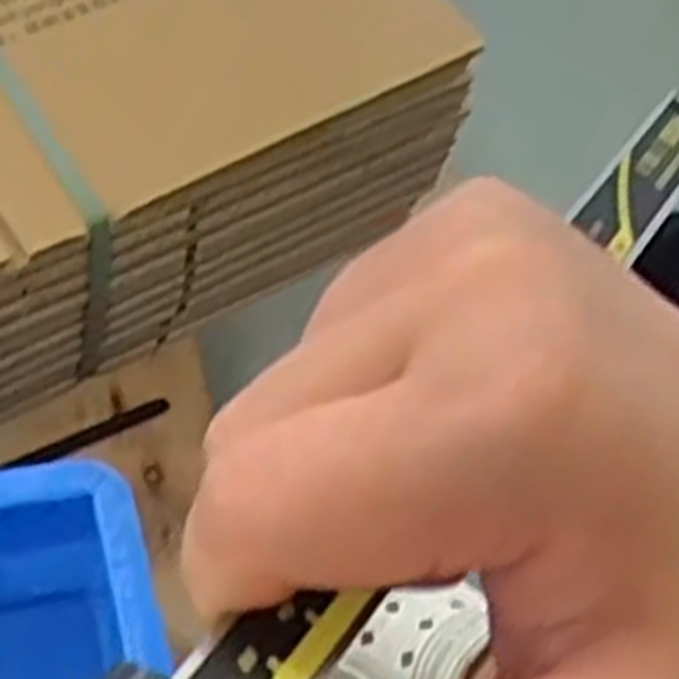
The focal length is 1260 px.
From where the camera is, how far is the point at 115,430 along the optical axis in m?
0.629

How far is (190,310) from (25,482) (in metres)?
0.193

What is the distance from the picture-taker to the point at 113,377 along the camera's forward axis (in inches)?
25.48

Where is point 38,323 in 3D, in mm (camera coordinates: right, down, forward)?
(-137, -8, 566)

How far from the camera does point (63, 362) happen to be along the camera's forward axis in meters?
0.610

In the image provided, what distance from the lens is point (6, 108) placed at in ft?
1.871

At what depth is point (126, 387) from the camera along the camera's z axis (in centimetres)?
64.8

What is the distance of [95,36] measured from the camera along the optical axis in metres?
0.609

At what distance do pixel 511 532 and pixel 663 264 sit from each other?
0.640ft

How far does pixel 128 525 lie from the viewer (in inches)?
18.94

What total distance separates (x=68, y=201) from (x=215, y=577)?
1.347ft

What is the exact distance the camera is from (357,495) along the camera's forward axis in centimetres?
15.5

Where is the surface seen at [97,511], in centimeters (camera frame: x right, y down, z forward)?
(-9.6, 6.8, 48.9)

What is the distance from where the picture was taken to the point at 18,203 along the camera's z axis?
54.1cm

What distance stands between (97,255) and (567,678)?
42.4 cm

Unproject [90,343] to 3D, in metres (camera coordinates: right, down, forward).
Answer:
(-0.122, 0.002, 0.611)
